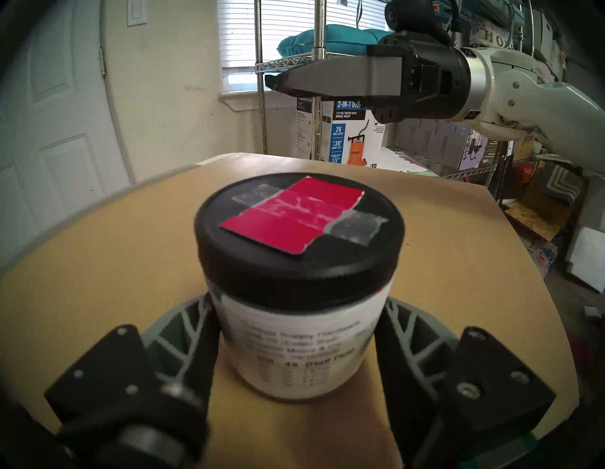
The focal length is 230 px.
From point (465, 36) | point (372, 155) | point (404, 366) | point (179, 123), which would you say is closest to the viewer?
point (404, 366)

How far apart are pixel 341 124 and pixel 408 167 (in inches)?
15.17

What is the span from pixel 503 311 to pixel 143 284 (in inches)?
9.96

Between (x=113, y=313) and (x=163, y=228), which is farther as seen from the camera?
(x=163, y=228)

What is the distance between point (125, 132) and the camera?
2.449 ft

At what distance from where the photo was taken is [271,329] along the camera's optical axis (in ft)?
0.22

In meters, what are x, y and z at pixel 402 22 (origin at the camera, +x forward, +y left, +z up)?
(0.163, -0.087, 0.182)

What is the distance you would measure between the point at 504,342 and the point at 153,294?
0.23 m

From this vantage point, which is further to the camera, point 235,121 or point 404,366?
point 235,121

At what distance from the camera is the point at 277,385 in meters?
0.08

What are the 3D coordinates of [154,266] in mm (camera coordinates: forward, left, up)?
(169, 114, -26)

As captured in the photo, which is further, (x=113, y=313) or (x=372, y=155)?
(x=372, y=155)

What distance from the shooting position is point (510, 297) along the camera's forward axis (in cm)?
14.5

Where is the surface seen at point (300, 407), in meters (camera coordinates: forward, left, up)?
(0.095, 0.000, -0.078)

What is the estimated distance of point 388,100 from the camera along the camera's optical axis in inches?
5.87

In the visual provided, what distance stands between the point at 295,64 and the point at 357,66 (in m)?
0.55

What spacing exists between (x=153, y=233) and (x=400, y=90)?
0.24 m

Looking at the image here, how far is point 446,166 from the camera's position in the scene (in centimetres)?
103.6

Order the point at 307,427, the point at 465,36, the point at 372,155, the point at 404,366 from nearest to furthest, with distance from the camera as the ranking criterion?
the point at 404,366 → the point at 307,427 → the point at 372,155 → the point at 465,36

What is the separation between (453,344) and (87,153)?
113.4 cm

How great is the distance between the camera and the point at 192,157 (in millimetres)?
893

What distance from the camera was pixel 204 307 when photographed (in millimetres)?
89

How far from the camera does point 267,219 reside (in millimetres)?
70
